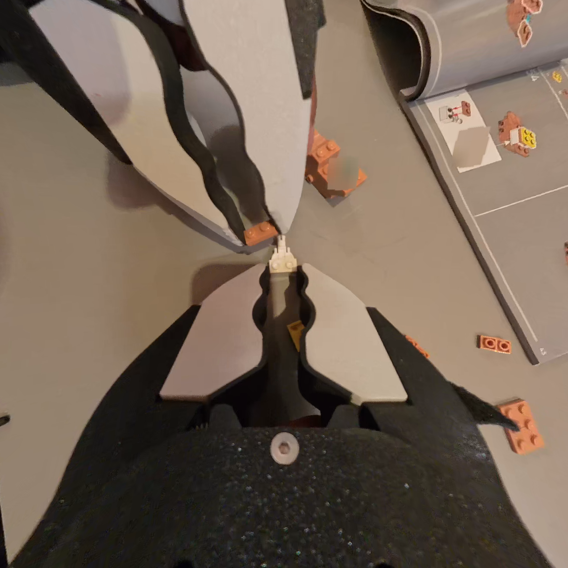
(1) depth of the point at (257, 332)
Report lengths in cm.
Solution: approx. 8.3 cm
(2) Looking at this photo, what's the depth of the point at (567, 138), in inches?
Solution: approx. 6.5 in
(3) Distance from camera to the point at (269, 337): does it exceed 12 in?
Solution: no
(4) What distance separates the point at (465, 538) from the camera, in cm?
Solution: approx. 3.9 cm
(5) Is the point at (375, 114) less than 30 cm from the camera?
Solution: yes
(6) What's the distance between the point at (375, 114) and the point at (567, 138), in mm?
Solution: approx. 133 mm
